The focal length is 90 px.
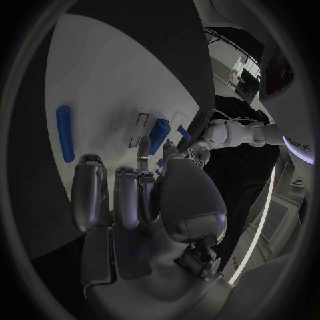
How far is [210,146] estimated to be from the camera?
36.3 centimetres

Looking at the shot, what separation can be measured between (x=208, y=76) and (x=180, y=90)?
145 mm

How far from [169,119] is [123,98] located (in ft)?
0.405

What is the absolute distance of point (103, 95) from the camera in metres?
0.073

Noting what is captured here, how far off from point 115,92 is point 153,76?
5.5 cm

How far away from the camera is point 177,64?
110 millimetres

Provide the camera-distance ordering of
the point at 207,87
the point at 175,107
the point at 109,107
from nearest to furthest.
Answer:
the point at 109,107, the point at 175,107, the point at 207,87

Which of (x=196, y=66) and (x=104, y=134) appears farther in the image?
(x=196, y=66)

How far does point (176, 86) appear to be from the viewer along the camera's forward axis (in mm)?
144

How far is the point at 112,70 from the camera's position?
6.4 centimetres

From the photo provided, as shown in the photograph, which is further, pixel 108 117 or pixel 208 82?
pixel 208 82

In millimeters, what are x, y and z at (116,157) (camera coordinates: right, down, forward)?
(-74, -4, 151)

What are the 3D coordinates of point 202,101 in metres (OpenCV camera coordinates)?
(0.174, -0.182, 0.291)

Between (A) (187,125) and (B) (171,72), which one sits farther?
(A) (187,125)

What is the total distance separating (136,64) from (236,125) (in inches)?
19.46

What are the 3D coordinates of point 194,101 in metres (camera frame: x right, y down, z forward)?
(0.115, -0.144, 0.240)

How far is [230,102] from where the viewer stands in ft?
3.280

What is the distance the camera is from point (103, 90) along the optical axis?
7.0 cm

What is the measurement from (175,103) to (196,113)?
171mm

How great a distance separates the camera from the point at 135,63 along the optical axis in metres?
0.073

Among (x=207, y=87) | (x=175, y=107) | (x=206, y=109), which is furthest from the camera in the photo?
(x=206, y=109)

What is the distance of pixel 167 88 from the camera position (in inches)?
5.26
